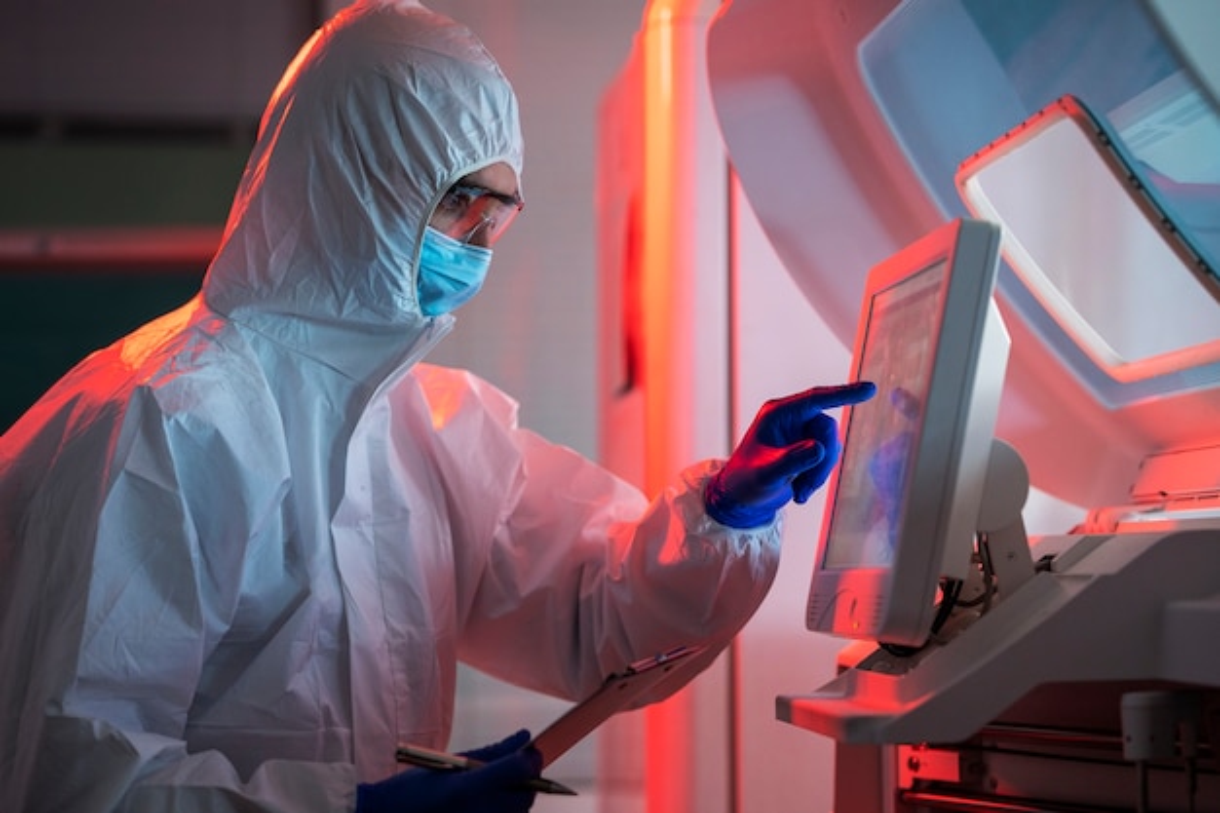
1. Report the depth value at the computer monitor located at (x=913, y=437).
156 cm
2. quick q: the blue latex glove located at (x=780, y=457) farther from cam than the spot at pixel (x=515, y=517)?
no
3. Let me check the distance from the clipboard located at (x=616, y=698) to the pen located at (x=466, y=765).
15 cm
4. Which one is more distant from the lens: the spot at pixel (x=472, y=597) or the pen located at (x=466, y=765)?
the spot at pixel (x=472, y=597)
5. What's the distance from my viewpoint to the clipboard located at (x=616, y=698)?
193 cm
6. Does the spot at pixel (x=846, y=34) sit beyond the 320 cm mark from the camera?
no
